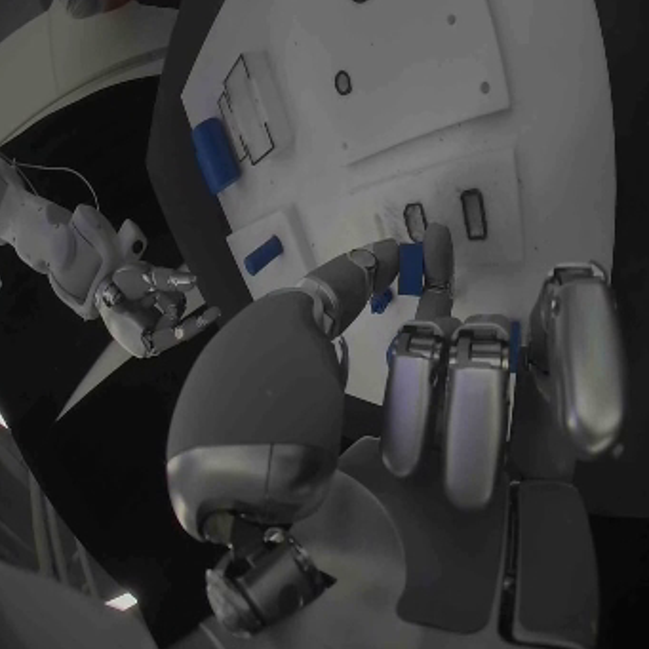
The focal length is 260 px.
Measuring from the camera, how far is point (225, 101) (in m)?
0.203

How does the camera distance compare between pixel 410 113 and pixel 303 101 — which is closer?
pixel 410 113

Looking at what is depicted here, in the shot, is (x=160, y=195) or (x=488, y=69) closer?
(x=488, y=69)

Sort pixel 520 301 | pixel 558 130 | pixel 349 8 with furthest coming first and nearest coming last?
pixel 520 301 → pixel 349 8 → pixel 558 130

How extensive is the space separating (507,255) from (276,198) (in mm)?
208

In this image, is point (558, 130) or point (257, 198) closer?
point (558, 130)

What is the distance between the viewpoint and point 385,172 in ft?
0.501

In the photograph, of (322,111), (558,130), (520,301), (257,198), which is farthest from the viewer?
(257,198)

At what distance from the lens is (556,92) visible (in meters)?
0.064

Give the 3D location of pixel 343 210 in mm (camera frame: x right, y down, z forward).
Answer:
(13, -67, 183)

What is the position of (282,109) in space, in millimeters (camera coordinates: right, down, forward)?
(-38, -134, 179)

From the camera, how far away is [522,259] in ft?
0.367

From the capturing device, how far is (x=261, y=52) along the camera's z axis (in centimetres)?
15.9

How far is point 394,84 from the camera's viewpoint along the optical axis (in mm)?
110

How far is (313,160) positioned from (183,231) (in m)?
0.487

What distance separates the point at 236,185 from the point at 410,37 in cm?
24.1

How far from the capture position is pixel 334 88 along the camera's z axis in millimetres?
135

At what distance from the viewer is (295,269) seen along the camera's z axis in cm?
26.2

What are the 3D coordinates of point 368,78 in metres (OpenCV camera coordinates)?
(0.020, -0.109, 0.117)

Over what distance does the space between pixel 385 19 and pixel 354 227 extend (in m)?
0.114

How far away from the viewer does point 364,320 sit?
0.251 m

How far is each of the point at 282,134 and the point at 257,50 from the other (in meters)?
0.066

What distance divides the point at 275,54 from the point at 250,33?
36 millimetres
